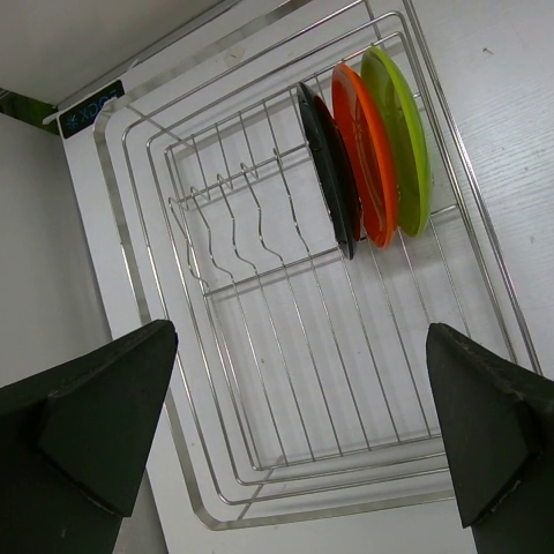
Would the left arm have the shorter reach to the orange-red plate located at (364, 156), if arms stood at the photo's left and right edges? No.
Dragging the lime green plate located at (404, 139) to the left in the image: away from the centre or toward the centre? Toward the centre.
